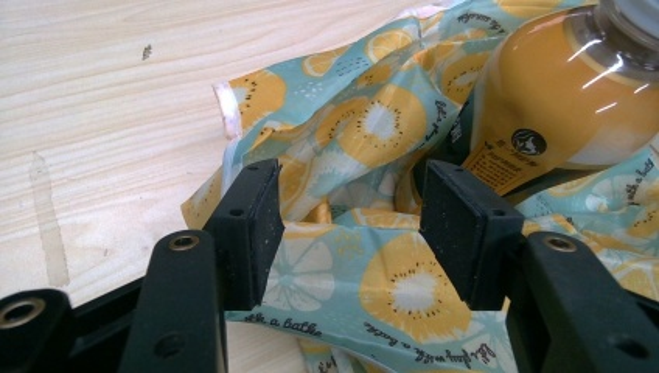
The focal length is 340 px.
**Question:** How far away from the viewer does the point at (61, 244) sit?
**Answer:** 7.3 inches.

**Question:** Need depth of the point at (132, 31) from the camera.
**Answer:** 10.1 inches.

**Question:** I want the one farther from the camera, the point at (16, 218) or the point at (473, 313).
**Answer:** The point at (16, 218).

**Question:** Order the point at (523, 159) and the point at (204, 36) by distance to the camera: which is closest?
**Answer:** The point at (523, 159).

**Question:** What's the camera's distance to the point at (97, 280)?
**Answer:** 7.1 inches.

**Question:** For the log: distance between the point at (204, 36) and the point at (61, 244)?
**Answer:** 7.0 inches.

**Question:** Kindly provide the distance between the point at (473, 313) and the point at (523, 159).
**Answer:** 2.5 inches.

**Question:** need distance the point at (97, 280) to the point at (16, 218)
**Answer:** 2.4 inches.

